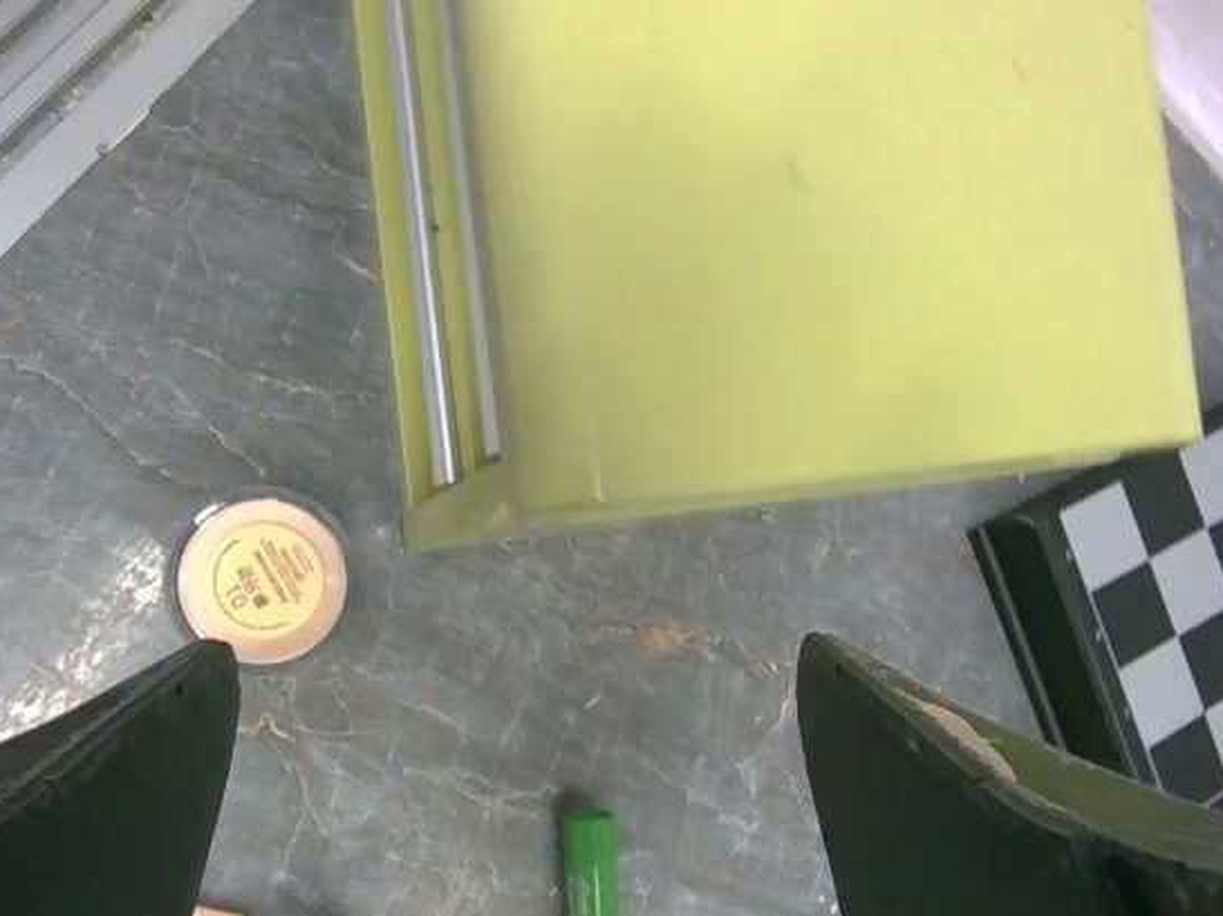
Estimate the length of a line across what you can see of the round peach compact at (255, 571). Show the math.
Actual size ~ 5.4 cm
Opposite edges: (189, 538), (341, 614)
Size in the image = sqrt((341 - 189)**2 + (614 - 538)**2) = 170 px
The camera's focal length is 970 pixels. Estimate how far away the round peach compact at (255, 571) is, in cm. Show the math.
Distance = focal length * actual size / size in the image = 970 * 5.4 / 170 = 30.8 cm
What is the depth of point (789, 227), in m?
0.19
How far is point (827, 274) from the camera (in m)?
0.19
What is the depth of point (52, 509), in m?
0.32
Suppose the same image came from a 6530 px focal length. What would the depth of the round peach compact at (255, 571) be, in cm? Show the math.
Distance = focal length * actual size / size in the image = 6530 * 5.4 / 170 = 207.4 cm
